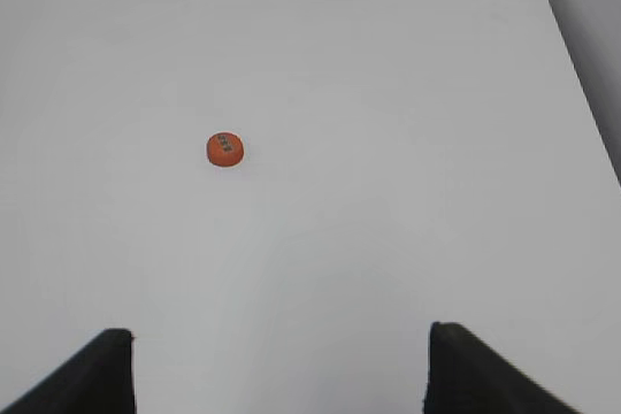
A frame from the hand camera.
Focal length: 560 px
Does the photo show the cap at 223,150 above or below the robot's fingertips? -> above
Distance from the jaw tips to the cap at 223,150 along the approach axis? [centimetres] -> 35 centimetres
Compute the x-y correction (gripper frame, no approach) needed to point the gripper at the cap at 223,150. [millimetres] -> left 43 millimetres and down 40 millimetres
